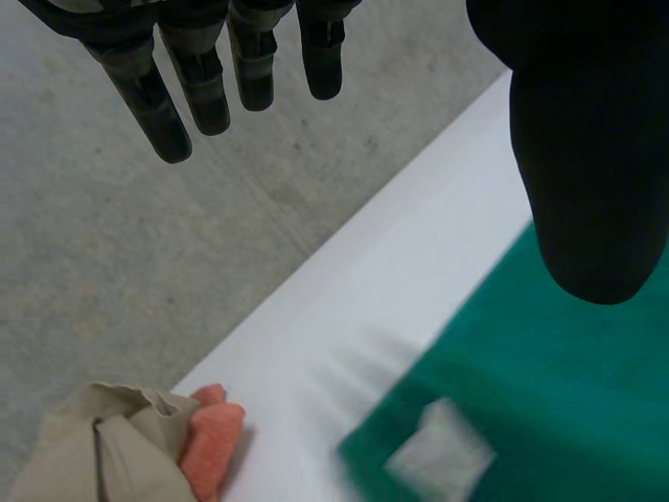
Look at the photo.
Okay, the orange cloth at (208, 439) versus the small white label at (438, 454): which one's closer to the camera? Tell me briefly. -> The small white label is closest.
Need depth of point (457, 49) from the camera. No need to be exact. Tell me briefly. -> Point (457, 49) sits about 794 mm away.
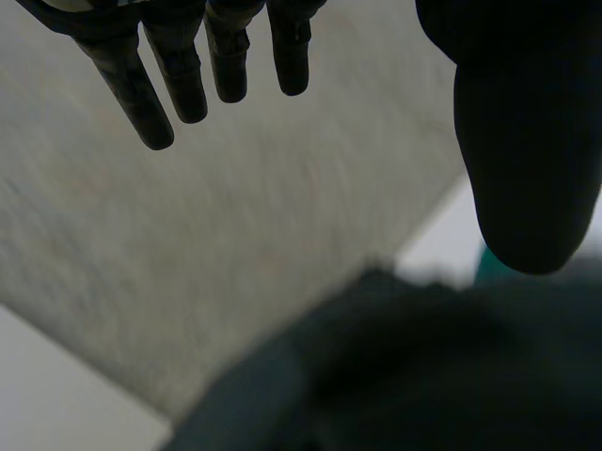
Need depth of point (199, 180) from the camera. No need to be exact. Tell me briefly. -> Point (199, 180) sits about 517 mm away.
